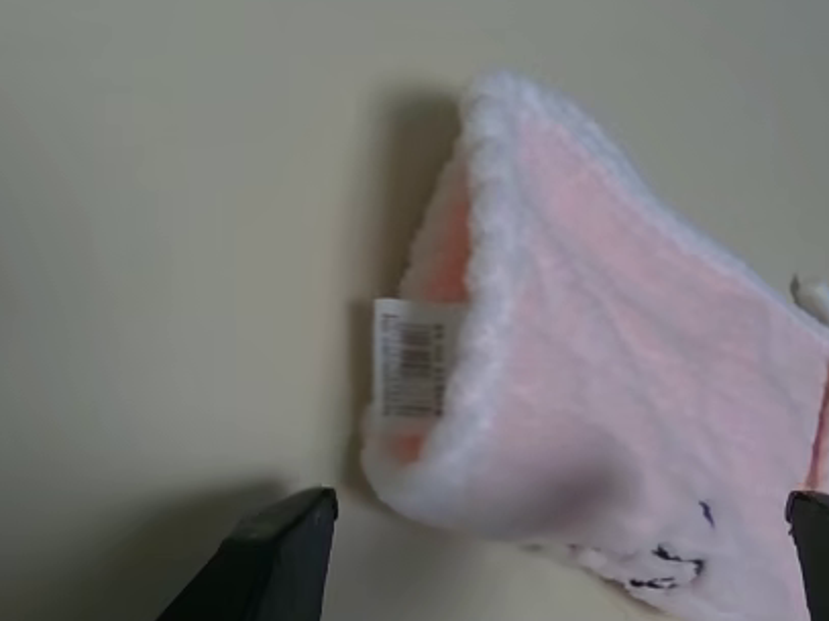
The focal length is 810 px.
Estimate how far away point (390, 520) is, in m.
0.157
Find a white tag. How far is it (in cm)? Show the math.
Position in the image: (414, 334)
Endpoints: (407, 431), (420, 303)
Size in pixels = sqrt((420 - 407)^2 + (431 - 303)^2) = 129 px
Actual size ≈ 2.3 cm
Depth = focal length * actual size / size in pixels = 810 * 2.3 / 129 = 14.4 cm
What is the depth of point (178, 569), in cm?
12.5
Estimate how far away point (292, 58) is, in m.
0.153
